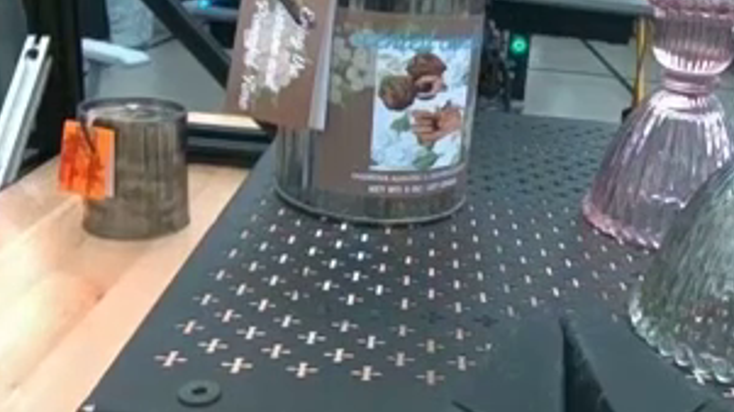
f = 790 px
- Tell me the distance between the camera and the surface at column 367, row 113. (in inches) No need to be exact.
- It's 11 inches away.
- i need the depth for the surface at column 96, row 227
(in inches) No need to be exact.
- Looks like 24 inches.
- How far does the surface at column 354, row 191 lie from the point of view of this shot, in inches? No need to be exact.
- Somewhere near 11 inches.
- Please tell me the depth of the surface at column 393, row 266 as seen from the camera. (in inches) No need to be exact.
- Around 10 inches.
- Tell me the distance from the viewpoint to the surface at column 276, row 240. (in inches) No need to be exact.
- Around 11 inches.
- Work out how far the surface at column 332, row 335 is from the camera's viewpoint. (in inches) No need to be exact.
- About 9 inches from the camera.
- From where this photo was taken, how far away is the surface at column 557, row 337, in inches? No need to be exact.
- Around 4 inches.
